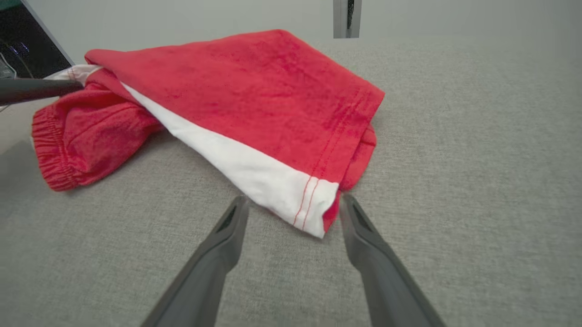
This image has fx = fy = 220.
[request] How far off is the spot at pixel <367, 83> from the spot at pixel <156, 156> (cm)? No need to be exact. Tell me briefly.
[reply] About 17 centimeters, straight-line.
[request] How far off is the spot at pixel <520, 13> from the spot at pixel <179, 241> (cm)? No need to be exact. Tell me briefly.
[reply] About 78 centimeters, straight-line.
[request] How far off is the spot at pixel <42, 51> from the spot at pixel <331, 215> (cm)? No need to be exact. Tell me briefly.
[reply] About 131 centimeters, straight-line.
